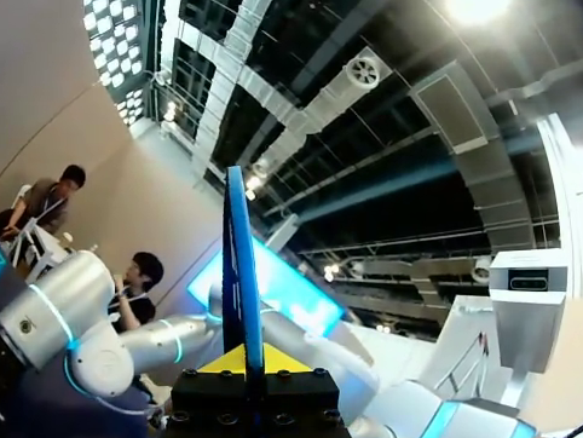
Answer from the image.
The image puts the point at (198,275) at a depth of 1.8 meters.
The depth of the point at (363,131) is 4.6 meters.
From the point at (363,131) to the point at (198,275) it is 4.1 meters.
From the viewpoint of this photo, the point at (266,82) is 4.5 meters away.
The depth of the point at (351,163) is 5.3 meters.
